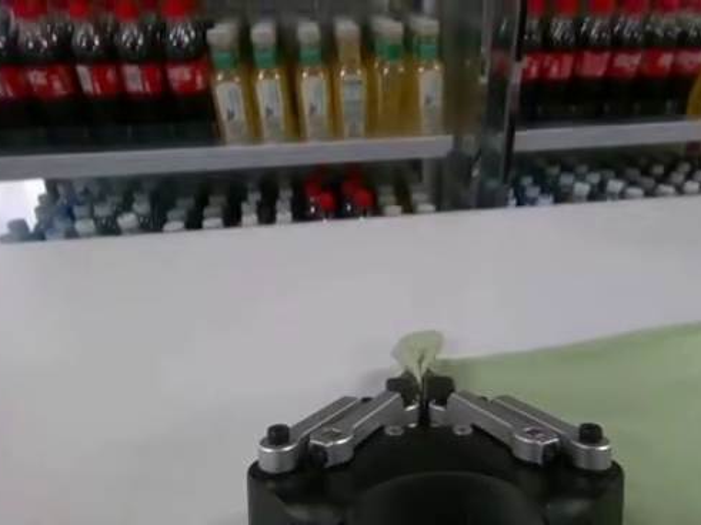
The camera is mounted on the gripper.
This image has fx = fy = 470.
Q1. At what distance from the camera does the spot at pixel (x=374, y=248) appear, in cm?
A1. 34.6 cm

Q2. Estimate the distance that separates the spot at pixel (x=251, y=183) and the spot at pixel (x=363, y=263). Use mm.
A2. 827 mm

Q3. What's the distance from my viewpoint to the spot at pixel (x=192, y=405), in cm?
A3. 22.3 cm

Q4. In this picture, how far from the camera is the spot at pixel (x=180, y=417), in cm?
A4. 21.7 cm

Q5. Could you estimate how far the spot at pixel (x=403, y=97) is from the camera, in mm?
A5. 876 mm

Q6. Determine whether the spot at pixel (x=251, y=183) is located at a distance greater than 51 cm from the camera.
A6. yes

